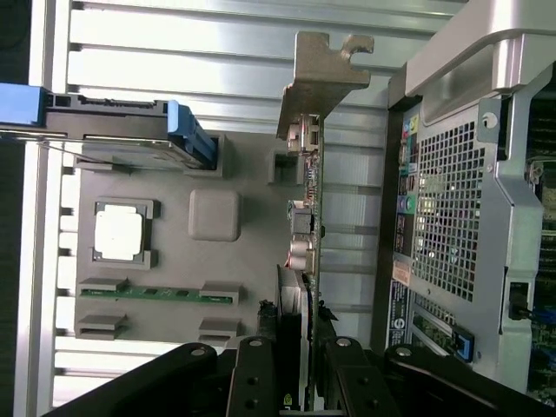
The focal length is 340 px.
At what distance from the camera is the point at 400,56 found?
33.8 cm

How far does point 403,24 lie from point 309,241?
0.299 meters

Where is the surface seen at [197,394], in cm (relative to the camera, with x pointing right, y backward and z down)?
(-2.2, -9.6, 5.1)

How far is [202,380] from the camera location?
9.6 centimetres

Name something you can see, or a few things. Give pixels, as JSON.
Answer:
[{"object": "gpu", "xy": [310, 182]}]

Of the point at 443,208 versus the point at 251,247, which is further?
the point at 251,247

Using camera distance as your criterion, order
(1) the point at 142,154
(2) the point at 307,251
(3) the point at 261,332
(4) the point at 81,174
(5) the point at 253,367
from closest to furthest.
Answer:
1. (5) the point at 253,367
2. (3) the point at 261,332
3. (2) the point at 307,251
4. (1) the point at 142,154
5. (4) the point at 81,174

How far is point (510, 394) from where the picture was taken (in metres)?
0.080

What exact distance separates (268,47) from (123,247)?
0.773ft

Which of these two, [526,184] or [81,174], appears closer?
[526,184]

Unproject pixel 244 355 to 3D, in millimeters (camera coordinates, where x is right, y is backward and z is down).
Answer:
(-9, -97, 41)

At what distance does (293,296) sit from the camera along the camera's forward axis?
13.6cm

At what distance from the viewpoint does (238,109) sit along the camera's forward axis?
1.103 ft

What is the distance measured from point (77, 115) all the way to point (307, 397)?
0.174 metres

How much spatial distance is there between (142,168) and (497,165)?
0.937 feet

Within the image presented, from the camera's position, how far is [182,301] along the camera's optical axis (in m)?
0.308

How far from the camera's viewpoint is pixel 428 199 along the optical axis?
26.4cm

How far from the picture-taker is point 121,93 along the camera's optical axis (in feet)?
1.091
